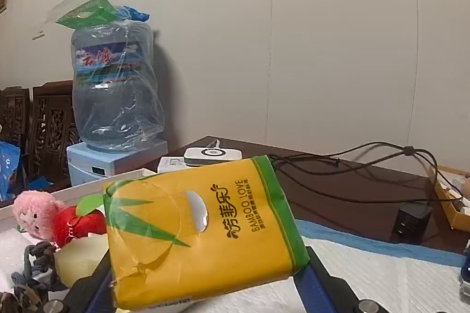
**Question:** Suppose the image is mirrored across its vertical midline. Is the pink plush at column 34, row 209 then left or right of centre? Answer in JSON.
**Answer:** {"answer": "right"}

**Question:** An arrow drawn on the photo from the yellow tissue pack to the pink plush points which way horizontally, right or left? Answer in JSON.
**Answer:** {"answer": "left"}

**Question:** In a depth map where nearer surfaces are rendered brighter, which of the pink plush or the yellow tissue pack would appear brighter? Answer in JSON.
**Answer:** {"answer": "the yellow tissue pack"}

